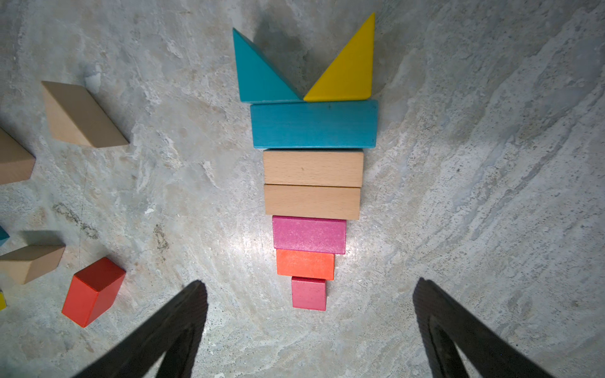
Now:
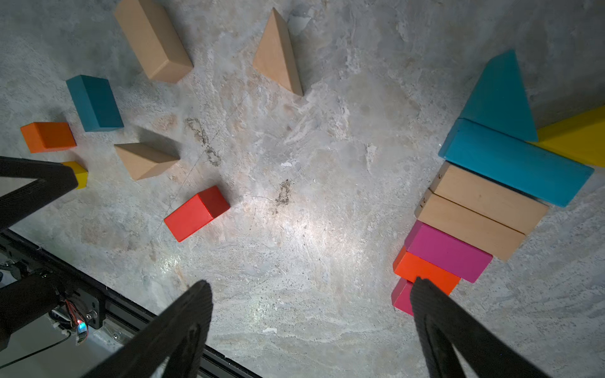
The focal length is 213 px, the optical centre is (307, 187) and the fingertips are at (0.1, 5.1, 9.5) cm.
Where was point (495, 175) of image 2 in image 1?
[302, 143]
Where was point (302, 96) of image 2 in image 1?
[128, 144]
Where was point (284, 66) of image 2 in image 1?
[75, 128]
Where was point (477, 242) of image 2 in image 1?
[325, 213]
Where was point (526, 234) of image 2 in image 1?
[363, 186]
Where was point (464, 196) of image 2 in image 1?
[290, 174]
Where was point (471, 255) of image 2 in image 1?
[328, 228]
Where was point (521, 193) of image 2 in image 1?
[333, 149]
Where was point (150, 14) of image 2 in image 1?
out of view
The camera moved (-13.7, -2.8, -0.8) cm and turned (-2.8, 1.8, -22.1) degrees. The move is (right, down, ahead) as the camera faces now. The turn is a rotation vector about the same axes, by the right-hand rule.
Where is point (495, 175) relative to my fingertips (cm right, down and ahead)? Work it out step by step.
Match in image 1: (302, 143)
Lens distortion: small
Corrected for the turn = (302, 143) rotated by (2.8, -1.8, 22.1) degrees = (314, 132)
Parallax in x = 314 - 495 = -181 px
Pixels from centre = 314 - 307 = 7 px
Depth = (focal length * move right - pixels from centre * move ahead) / parallax = (213 * (-13.7) - 7 * (-0.8)) / (-181) = (-2918.1 - (-5.6)) / (-181) = -2912.5 / (-181) = 16.1 cm
Right of the camera = (x - centre x) * depth / focal length = (495 - 307) * 16.1 / 213 = 14.2 cm
Down from the camera = (y - centre y) * depth / focal length = (175 - 187) * 16.1 / 213 = -0.9 cm
From the fingertips = (right, down, depth) - fingertips = (14.2, -0.9, 16.1) - (0.1, 5.1, 9.5) = (14.1, -6.0, 6.6) cm
Is that point where the fingertips would close? no
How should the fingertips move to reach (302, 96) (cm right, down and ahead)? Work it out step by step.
Match in image 1: (128, 144)
Lens distortion: small
Corrected for the turn = (128, 144) rotated by (2.8, -1.8, 22.1) degrees = (146, 63)
Parallax in x = 146 - 302 = -156 px
Pixels from centre = 146 - 307 = -161 px
Depth = (focal length * move right - pixels from centre * move ahead) / parallax = (213 * (-13.7) - (-161) * (-0.8)) / (-156) = (-2918.1 - 128.8) / (-156) = -3046.9 / (-156) = 19.5 cm
Right of the camera ~ -0.5 cm
Down from the camera ~ -7.8 cm
From the fingertips = (right, down, depth) - fingertips = (-0.5, -7.8, 19.5) - (0.1, 5.1, 9.5) = (-0.6, -12.9, 10.0) cm
Is that point where the fingertips would close? no
